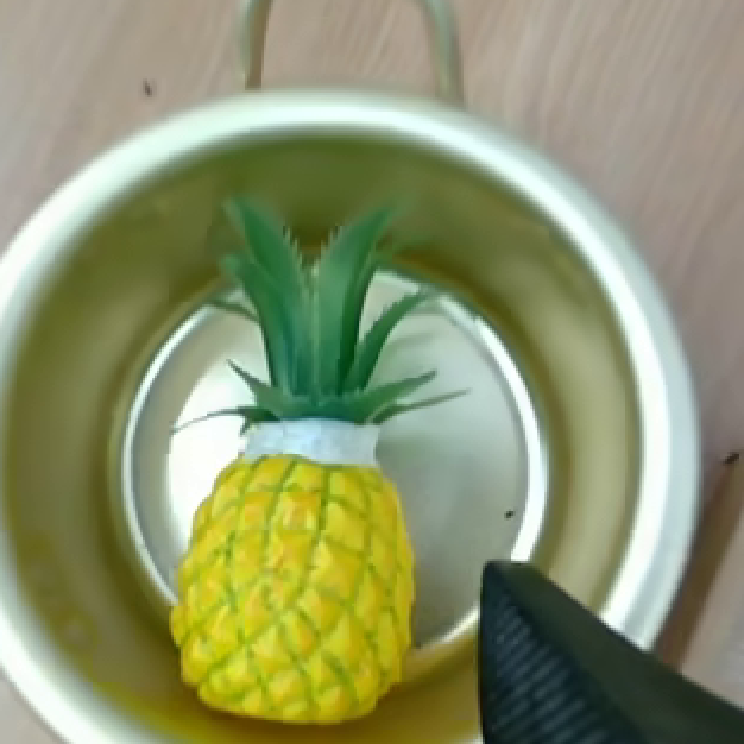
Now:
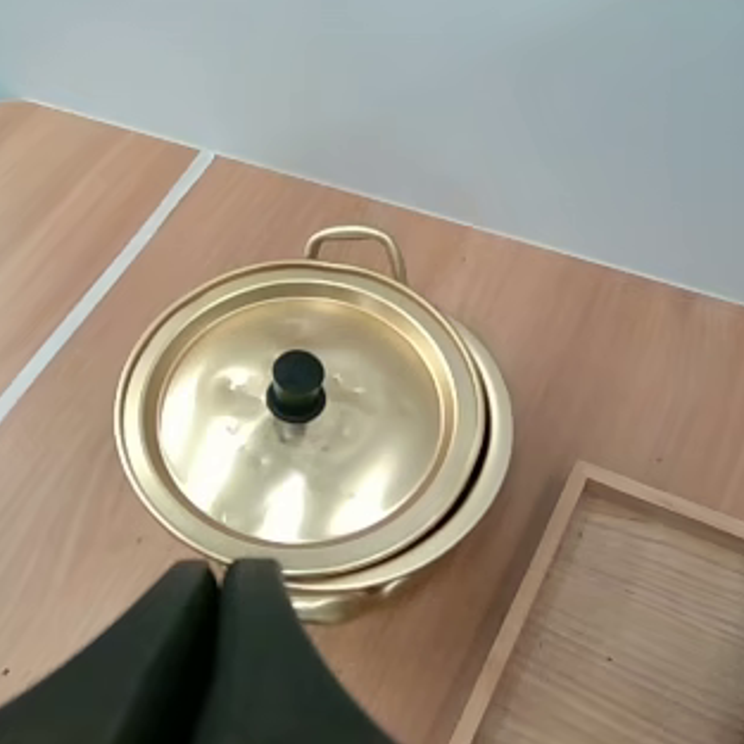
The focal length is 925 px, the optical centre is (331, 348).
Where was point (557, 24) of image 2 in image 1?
out of view
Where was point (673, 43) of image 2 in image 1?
out of view
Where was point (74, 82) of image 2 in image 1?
out of view
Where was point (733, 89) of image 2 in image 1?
out of view
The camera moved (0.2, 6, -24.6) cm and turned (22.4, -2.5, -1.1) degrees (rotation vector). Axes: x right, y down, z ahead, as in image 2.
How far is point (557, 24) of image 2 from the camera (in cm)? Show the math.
In image 1: out of view, so can't triangulate
Estimated depth ~ 44.2 cm
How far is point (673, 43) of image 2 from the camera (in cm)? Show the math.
In image 1: out of view, so can't triangulate
Estimated depth ~ 41.9 cm
